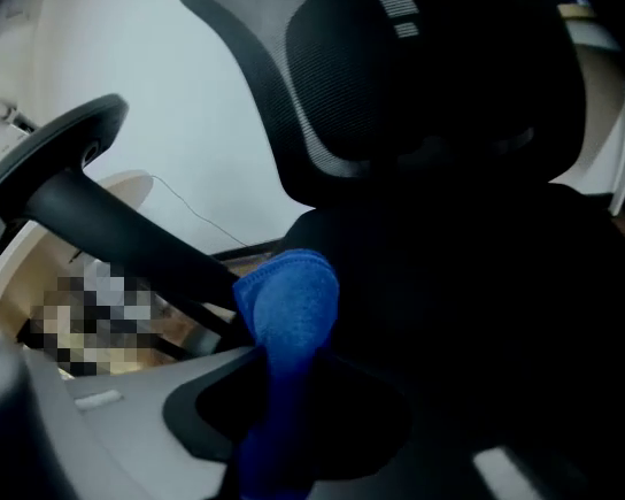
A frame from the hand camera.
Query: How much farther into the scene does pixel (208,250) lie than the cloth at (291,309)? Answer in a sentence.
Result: Pixel (208,250) is farther from the camera than the cloth at (291,309) by 0.932 m.
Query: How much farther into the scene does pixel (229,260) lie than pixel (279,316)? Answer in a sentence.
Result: Pixel (229,260) is farther from the camera than pixel (279,316) by 0.911 m.
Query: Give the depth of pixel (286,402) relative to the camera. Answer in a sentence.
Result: The camera is separated from pixel (286,402) by 0.077 m.
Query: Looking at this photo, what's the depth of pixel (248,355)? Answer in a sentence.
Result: The range from the camera to pixel (248,355) is 0.075 m.
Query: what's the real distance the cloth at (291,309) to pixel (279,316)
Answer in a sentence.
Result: The segment joining the cloth at (291,309) and pixel (279,316) has a length of 0.008 m.
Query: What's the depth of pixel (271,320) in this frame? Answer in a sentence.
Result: From where the picture was taken, pixel (271,320) is about 0.094 m away.
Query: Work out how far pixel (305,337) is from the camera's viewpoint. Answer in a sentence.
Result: The photo places pixel (305,337) at a depth of 0.090 m.
